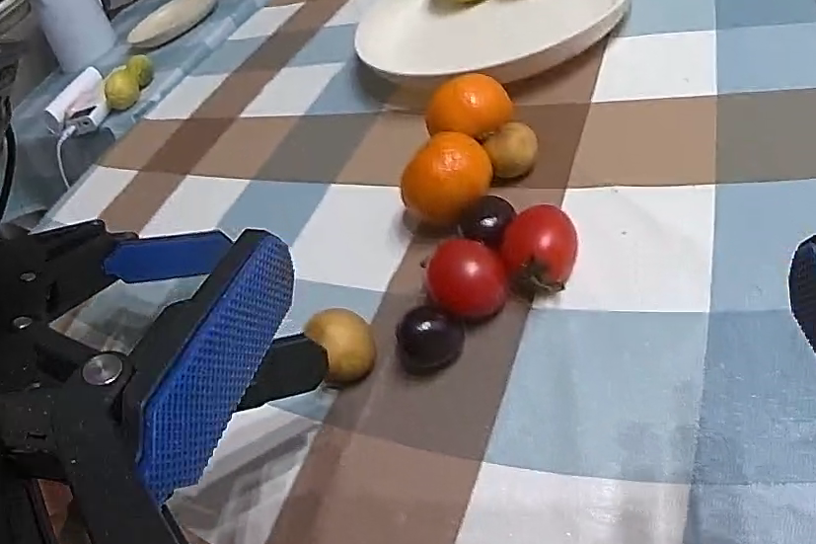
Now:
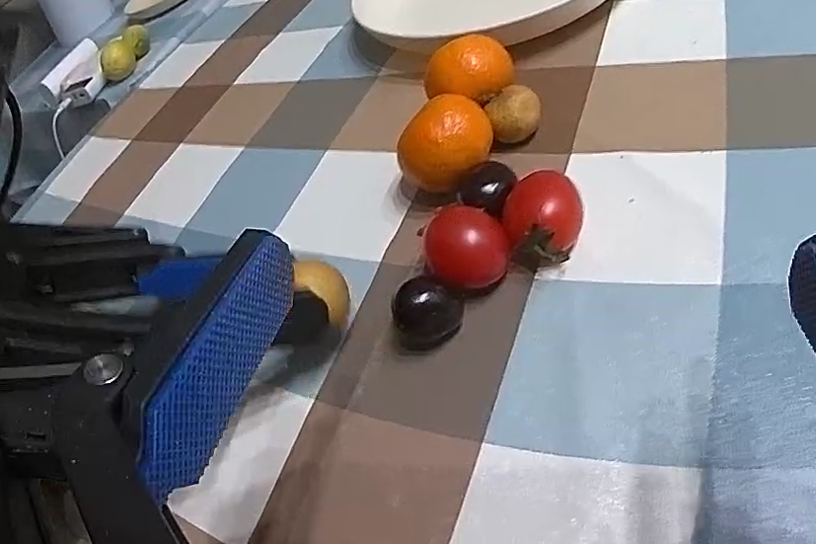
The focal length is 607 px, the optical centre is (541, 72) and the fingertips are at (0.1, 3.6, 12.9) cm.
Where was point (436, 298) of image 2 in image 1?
[438, 326]
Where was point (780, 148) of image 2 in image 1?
[769, 181]
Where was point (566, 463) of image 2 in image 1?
[562, 481]
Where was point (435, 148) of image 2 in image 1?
[437, 183]
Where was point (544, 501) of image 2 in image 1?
[540, 516]
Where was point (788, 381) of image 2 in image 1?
[773, 402]
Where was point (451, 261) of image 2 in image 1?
[452, 291]
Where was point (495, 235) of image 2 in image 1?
[494, 267]
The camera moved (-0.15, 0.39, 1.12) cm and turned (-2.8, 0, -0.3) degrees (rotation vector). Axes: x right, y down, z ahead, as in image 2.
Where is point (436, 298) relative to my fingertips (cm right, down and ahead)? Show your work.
Match in image 1: (438, 326)
Lens distortion: too large to triangulate
Depth by eye ≈ 18.6 cm
Right of the camera ≈ -3.4 cm
Down from the camera ≈ 7.3 cm
From the fingertips = (right, down, depth) - fingertips = (-3.4, 7.3, 18.6) - (0.1, 3.6, 12.9) = (-3.5, 3.7, 5.7) cm
Between the fingers? no
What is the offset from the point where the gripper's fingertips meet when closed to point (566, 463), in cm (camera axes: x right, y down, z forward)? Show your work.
Match in image 1: (562, 481)
Lens distortion: too large to triangulate
Depth by eye ≈ 14.9 cm
Right of the camera ≈ 0.7 cm
Down from the camera ≈ 11.3 cm
From the fingertips = (right, down, depth) - fingertips = (0.7, 11.3, 14.9) - (0.1, 3.6, 12.9) = (0.6, 7.7, 2.0) cm
Between the fingers? no
